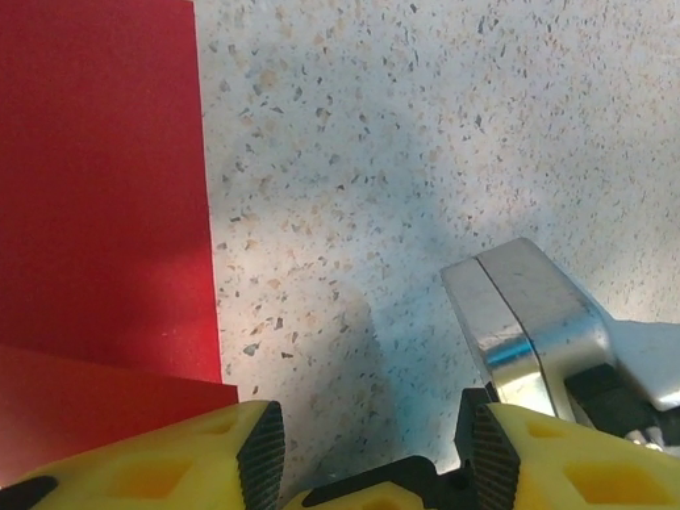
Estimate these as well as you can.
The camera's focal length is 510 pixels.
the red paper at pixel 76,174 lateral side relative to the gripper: left
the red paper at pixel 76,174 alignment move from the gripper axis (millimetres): left by 57, up by 40
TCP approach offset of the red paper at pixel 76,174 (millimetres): 21
